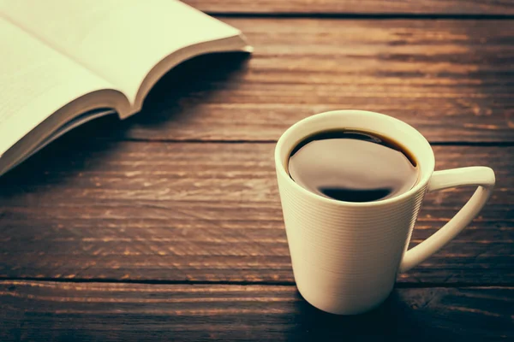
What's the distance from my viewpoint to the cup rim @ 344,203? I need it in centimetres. About 41.6 cm.
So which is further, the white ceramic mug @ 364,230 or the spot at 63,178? The spot at 63,178.
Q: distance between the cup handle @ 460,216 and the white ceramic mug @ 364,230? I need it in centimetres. About 7.2 cm.
